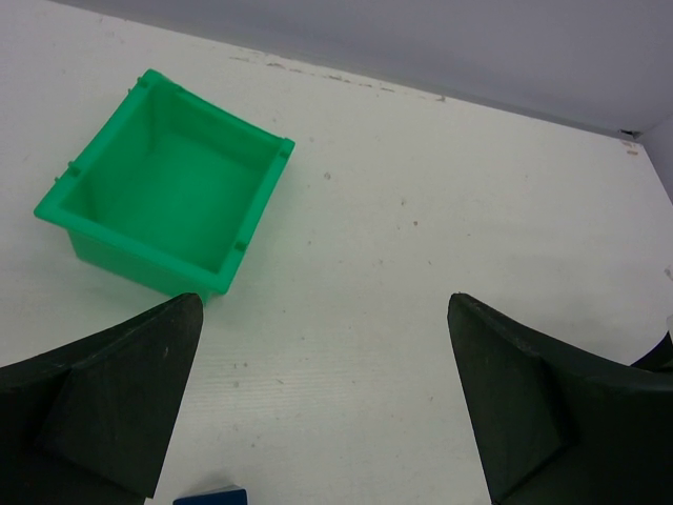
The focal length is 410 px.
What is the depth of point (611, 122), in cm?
73.4
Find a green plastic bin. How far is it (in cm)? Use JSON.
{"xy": [160, 204], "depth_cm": 35.2}
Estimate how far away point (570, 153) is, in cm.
64.2
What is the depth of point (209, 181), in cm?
37.8
